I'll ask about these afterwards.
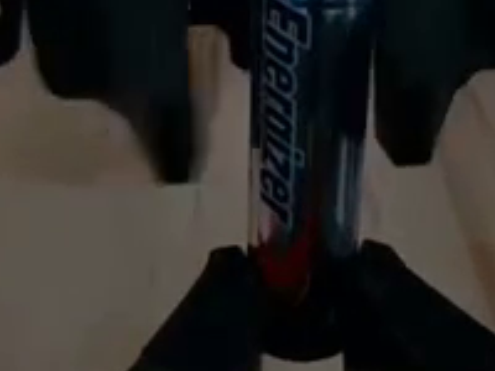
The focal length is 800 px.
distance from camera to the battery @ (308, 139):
95 mm
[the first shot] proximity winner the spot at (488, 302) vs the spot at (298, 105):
the spot at (298, 105)
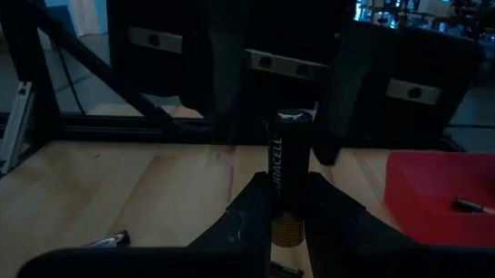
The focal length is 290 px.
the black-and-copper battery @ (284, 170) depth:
96 mm
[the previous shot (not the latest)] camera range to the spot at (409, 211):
413 mm
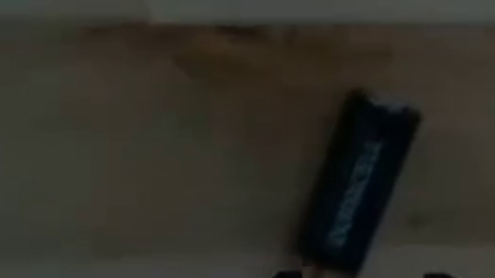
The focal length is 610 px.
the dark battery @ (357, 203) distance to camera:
116 mm
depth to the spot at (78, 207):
121 mm
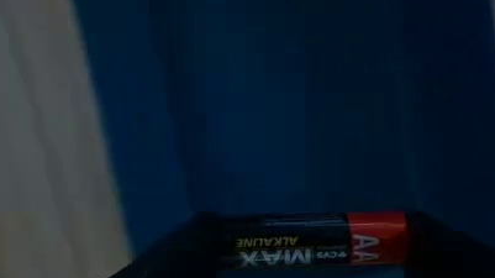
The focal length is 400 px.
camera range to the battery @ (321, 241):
93 mm
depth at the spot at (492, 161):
182 mm
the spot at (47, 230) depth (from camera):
187 mm
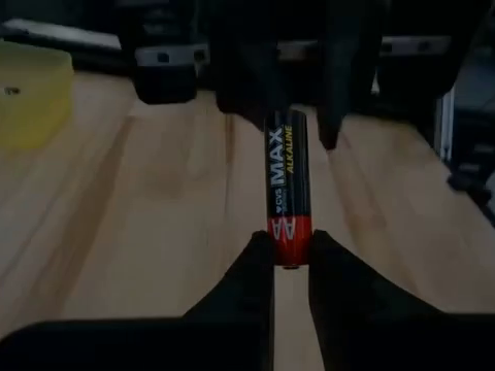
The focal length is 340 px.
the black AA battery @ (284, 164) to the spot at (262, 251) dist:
26 mm
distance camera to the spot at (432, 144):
549 mm
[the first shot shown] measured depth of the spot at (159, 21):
99 mm
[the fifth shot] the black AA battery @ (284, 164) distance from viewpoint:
98 mm
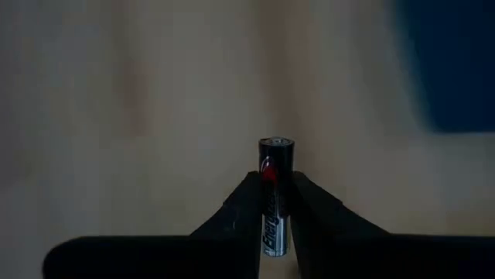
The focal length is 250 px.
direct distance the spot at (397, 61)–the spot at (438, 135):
83 mm
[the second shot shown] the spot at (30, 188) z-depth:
411 mm
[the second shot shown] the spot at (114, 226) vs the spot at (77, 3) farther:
the spot at (77, 3)
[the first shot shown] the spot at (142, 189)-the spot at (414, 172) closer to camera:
the spot at (142, 189)
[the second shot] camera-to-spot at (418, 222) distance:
317 mm
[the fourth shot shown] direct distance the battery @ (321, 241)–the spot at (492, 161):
134 mm
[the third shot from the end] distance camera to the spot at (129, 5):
181 mm
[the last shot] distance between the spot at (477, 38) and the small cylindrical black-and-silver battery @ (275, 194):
312 mm
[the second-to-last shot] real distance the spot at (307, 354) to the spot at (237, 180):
205 mm
